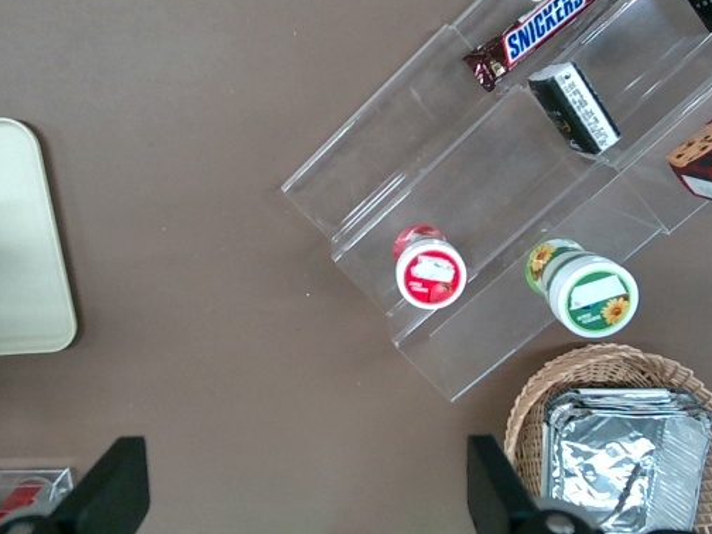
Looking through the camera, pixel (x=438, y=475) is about 679 millimeters away.
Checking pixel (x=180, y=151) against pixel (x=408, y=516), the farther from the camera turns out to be pixel (x=408, y=516).
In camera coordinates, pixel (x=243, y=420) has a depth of 663 millimeters.
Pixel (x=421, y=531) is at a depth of 701 millimeters.
